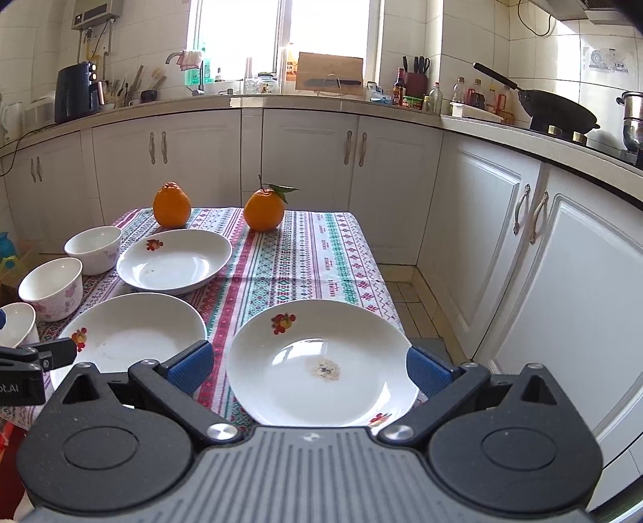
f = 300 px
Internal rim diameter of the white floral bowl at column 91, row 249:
4.0 inches
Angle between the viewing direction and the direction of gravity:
62 deg
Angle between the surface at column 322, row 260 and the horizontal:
0 deg
